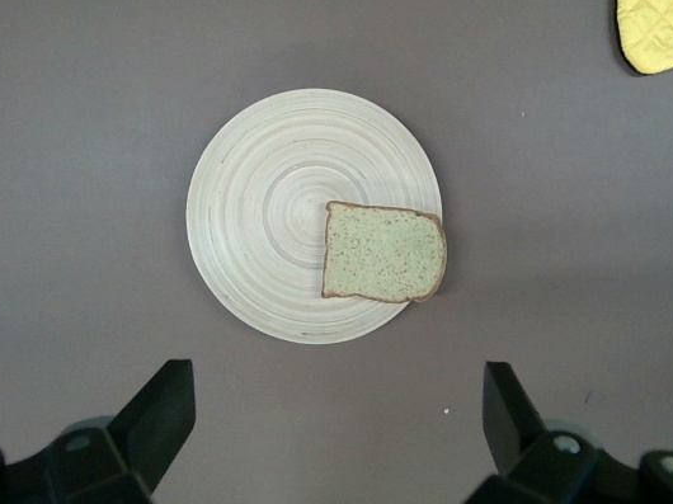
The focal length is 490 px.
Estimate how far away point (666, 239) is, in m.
0.633
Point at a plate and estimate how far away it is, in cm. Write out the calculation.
Location: (302, 149)
Edges: (261, 331), (357, 96)
Apparent span = sqrt((357 - 261)^2 + (331 - 96)^2) = 254 px
Actual span ≈ 30.7 cm
Depth = focal length * actual span / apparent span = 490 * 30.7 / 254 = 59.2 cm
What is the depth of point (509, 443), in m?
0.120
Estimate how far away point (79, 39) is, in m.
0.594
